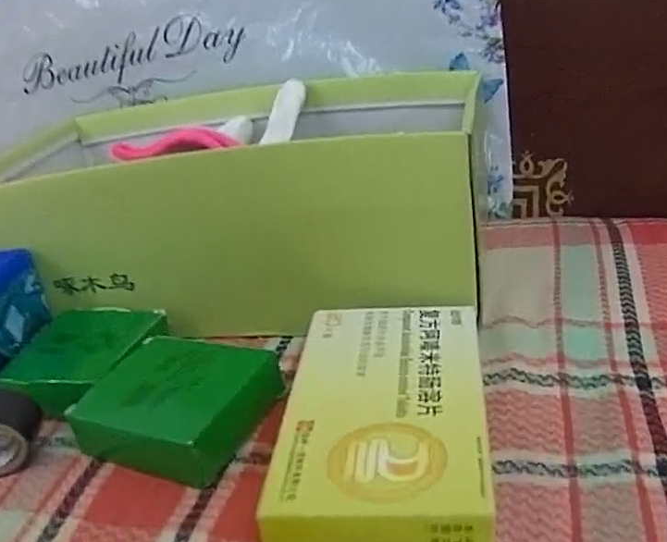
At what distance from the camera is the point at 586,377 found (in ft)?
0.839

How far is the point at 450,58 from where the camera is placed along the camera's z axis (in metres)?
0.400

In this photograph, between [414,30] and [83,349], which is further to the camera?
[414,30]

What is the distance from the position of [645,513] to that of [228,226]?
0.650 feet

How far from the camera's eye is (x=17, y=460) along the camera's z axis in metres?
0.242

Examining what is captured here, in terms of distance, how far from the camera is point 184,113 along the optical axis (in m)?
0.441

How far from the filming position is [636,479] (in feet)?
0.654

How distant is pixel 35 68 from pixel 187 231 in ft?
0.840

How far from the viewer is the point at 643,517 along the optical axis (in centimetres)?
18.4

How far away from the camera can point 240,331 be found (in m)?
0.315

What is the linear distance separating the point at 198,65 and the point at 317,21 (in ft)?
0.271

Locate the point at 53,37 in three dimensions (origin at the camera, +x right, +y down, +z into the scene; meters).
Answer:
(-0.198, -0.171, 0.442)

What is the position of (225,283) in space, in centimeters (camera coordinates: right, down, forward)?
(-4.8, 0.5, 30.5)

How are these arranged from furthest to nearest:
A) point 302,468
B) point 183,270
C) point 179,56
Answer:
point 179,56 → point 183,270 → point 302,468

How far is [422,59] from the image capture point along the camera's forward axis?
0.404m

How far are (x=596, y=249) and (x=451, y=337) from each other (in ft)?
0.456

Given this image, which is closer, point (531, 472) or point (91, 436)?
point (531, 472)

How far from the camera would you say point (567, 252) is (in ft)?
1.154

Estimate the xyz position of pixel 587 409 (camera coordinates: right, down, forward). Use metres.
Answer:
(0.094, 0.049, 0.238)

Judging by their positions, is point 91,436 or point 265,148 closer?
point 91,436

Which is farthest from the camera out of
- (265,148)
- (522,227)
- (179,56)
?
(179,56)

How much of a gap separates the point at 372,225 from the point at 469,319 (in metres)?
0.054

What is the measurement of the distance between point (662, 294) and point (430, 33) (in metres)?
0.206
